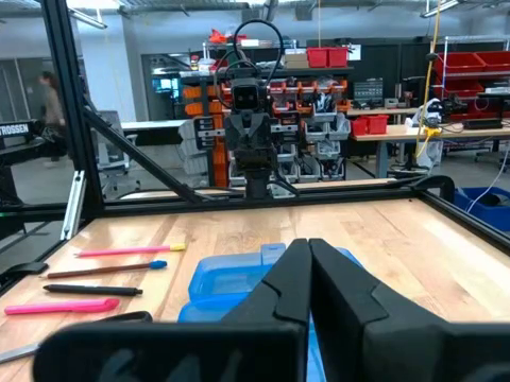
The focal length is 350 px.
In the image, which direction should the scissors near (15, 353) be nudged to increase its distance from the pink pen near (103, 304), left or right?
Left.
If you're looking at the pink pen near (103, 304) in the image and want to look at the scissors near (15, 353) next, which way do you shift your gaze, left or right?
Left.
